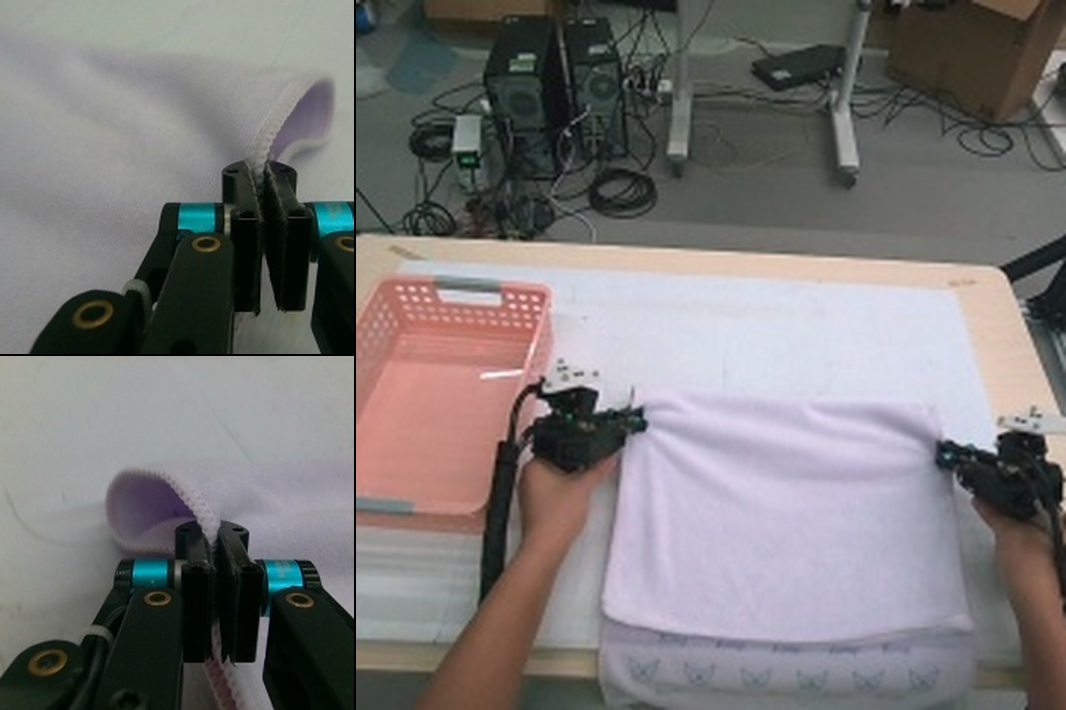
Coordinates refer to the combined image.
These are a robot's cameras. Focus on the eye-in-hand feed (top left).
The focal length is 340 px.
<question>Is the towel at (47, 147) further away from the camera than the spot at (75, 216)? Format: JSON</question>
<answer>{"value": true}</answer>
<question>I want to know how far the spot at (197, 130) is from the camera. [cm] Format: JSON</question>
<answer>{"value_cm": 13.7}</answer>
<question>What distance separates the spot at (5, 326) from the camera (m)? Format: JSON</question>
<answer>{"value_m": 0.136}</answer>
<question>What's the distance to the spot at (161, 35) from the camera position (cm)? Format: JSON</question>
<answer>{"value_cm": 22.3}</answer>
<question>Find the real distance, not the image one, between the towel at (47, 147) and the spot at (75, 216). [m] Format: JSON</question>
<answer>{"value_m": 0.050}</answer>
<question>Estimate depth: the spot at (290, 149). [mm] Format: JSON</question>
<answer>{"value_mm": 129}</answer>
